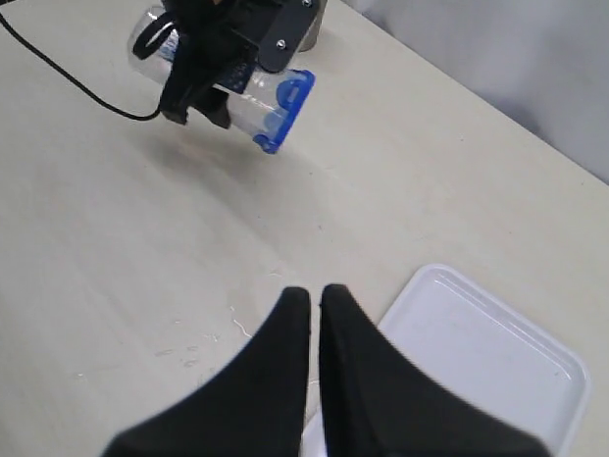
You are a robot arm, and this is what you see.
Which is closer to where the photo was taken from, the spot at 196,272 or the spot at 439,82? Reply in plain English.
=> It's the spot at 196,272.
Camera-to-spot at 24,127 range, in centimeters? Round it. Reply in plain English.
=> The spot at 24,127 sits about 56 centimeters away.
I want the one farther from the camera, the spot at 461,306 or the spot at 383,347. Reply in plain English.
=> My answer is the spot at 461,306.
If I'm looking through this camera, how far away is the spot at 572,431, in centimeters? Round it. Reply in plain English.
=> Looks like 46 centimeters.
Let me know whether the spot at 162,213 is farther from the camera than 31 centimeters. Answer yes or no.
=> Yes
